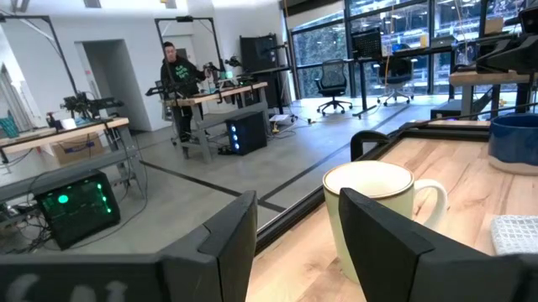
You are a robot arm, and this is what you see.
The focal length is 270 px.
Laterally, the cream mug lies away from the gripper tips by 102 millimeters to the right.
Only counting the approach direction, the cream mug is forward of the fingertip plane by 160 millimeters.
